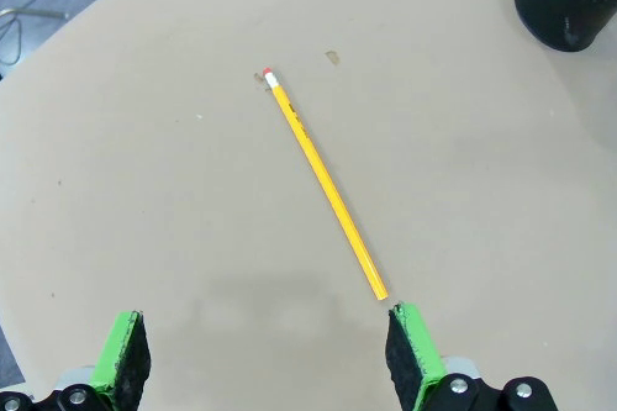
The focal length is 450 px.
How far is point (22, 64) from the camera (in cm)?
39.4
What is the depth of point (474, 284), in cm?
27.7
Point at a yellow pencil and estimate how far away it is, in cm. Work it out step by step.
Location: (279, 91)
Opposite edges: (268, 68), (384, 298)
Size in pixels = sqrt((384 - 268)^2 + (298 - 68)^2) = 258 px
Actual size ≈ 18.5 cm
Distance = focal length * actual size / size in pixels = 450 * 18.5 / 258 = 32.3 cm
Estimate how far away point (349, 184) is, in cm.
30.7
